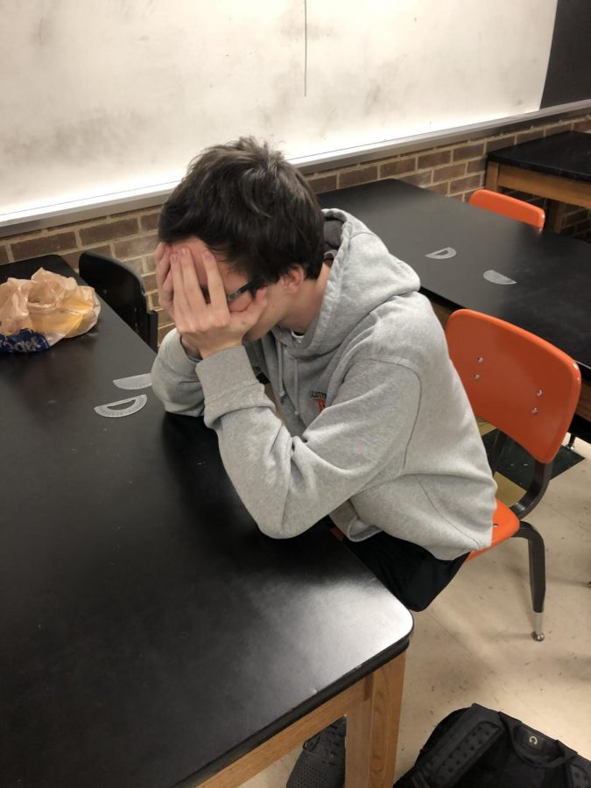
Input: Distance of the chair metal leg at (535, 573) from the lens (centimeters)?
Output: 207.7
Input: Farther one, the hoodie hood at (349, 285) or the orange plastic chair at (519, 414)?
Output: orange plastic chair
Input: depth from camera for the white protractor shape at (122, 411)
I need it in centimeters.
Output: 165.7
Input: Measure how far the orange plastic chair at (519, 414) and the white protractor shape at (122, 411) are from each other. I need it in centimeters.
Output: 86.8
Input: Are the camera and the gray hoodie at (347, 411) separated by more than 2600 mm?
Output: No
